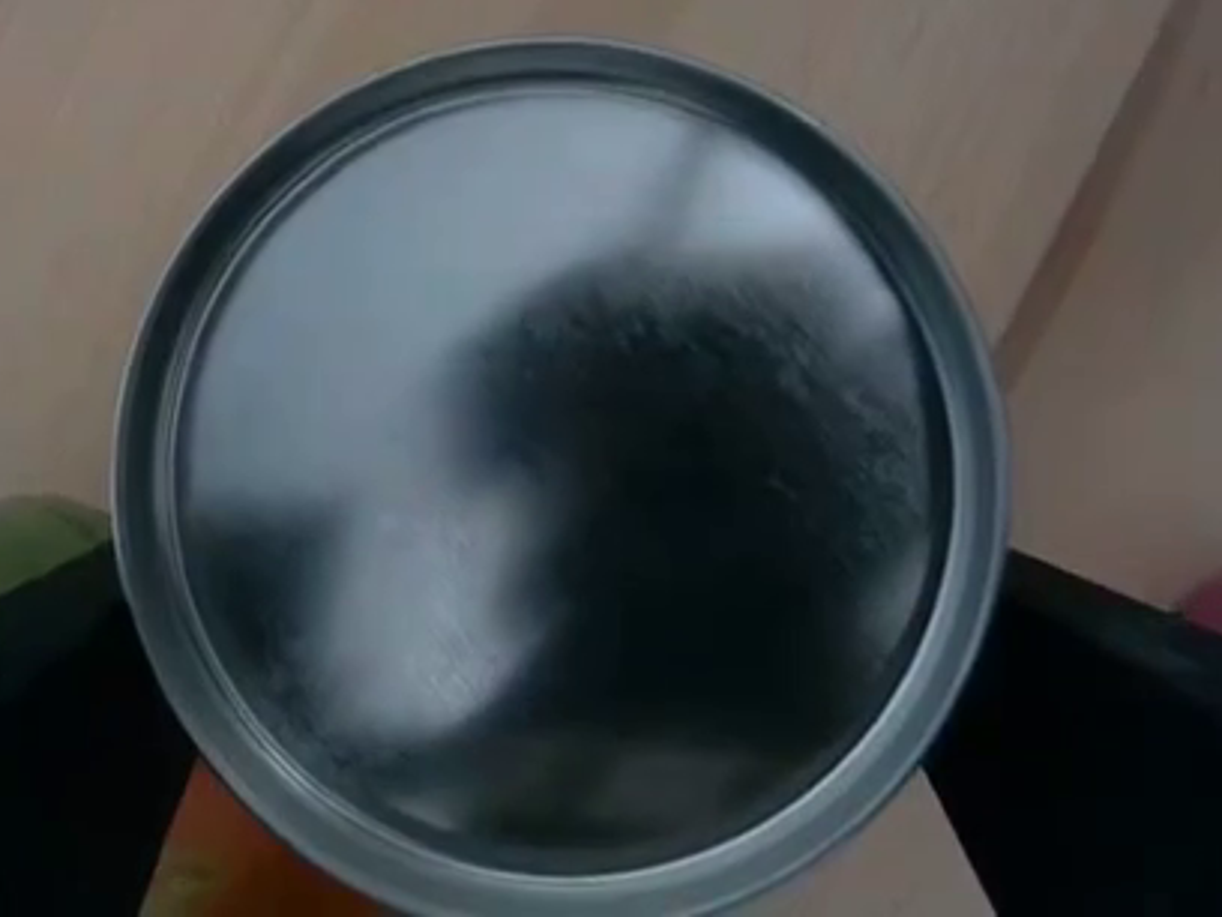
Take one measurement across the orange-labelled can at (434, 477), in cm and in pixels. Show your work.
Real size ≈ 6.9 cm
Opposite edges: (115, 477), (1001, 477)
Size in the image = 1001 − 115 = 886 px
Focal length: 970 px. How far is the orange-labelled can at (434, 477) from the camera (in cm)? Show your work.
Distance = focal length × real size ÷ size in the image = 970 × 6.9 ÷ 886 = 7.6 cm
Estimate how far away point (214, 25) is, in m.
0.186
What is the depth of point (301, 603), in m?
0.075
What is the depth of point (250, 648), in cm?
7.5
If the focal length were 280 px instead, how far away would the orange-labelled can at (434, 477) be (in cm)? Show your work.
Distance = focal length × real size ÷ size in the image = 280 × 6.9 ÷ 886 = 2.2 cm
